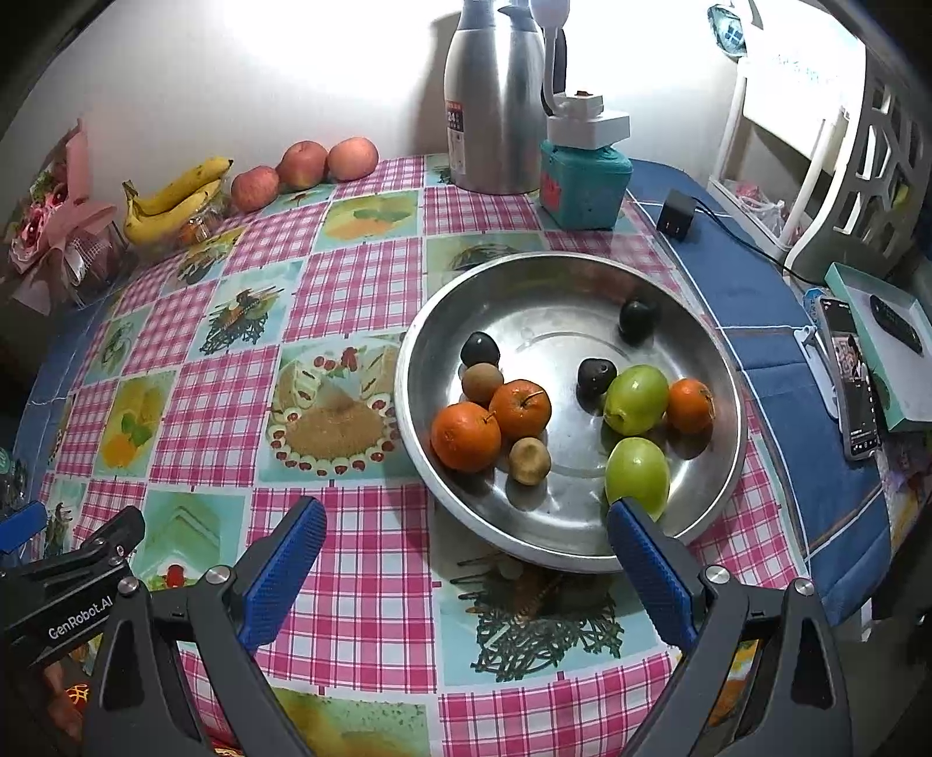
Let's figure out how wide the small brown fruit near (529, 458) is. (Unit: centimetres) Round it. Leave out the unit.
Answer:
2
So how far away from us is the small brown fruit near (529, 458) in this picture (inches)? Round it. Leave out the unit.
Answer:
8
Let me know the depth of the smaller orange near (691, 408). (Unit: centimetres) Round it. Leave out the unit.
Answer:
19
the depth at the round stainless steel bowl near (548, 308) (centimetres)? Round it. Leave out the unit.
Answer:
27
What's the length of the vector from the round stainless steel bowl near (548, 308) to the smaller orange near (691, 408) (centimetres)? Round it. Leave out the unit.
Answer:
14
